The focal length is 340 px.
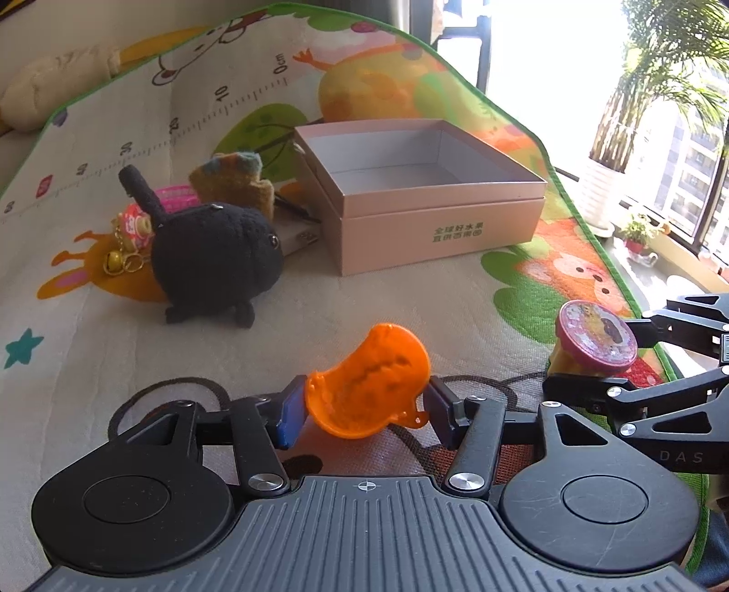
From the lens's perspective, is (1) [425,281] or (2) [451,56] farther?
(2) [451,56]

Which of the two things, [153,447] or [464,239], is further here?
[464,239]

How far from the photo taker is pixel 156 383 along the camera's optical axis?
172mm

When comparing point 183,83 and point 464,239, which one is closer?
point 464,239

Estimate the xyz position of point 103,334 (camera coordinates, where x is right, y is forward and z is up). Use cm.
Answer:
(-19.2, 19.6, -2.5)

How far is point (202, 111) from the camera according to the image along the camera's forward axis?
44.3 cm

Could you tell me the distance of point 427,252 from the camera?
271 mm

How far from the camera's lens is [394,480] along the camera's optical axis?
0.195ft

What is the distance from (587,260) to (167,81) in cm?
73.9

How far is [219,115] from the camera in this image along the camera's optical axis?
1.441 ft

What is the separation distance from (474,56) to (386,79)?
2.67m

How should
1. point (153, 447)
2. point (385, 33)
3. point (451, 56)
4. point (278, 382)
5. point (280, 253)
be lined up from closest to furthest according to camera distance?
point (153, 447), point (278, 382), point (280, 253), point (385, 33), point (451, 56)

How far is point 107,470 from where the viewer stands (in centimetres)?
5.0

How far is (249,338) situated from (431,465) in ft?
0.43

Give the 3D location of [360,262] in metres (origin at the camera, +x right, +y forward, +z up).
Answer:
(-0.003, 0.255, 0.029)

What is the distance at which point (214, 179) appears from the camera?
0.24 metres

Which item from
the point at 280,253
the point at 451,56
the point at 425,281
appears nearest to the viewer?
the point at 280,253

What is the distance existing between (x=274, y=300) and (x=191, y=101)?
1.509ft

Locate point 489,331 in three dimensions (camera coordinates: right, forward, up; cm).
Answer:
(8.4, 22.0, -2.1)

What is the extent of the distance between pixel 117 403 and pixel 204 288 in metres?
0.09

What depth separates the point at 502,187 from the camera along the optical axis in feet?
0.84

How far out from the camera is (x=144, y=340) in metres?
0.20

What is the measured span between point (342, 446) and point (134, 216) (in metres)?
0.29
